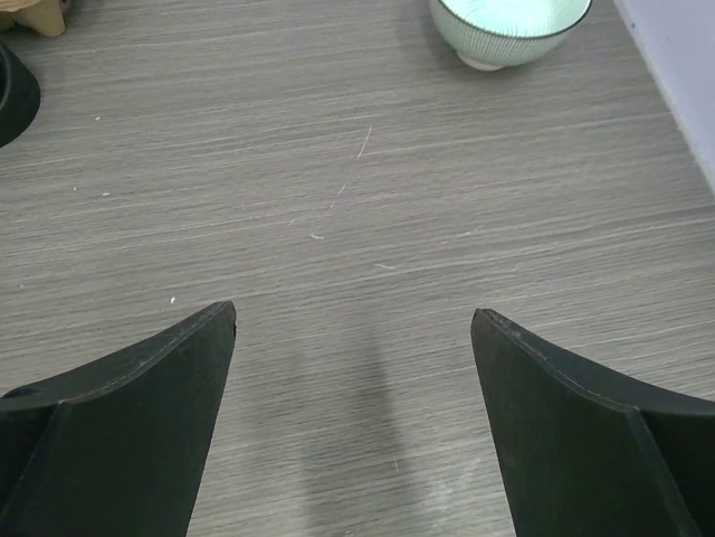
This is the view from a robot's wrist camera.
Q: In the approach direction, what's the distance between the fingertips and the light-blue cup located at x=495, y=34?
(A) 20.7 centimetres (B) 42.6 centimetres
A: A
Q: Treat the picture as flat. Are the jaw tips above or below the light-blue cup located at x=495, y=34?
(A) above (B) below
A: B
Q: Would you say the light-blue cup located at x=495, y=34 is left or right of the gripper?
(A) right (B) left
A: A
